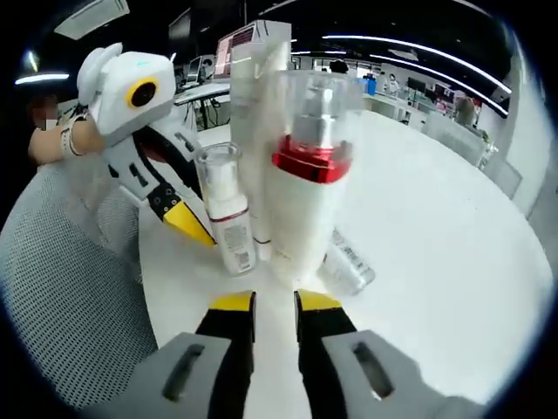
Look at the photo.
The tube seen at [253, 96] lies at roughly 89 millimeters from the camera.
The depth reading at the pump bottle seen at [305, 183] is 85 millimeters.
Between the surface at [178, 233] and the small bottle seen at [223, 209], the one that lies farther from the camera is the surface at [178, 233].
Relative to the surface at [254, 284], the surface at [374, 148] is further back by 255 millimeters.
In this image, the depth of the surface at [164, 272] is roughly 165 millimeters.
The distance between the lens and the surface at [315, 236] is 108 millimeters.
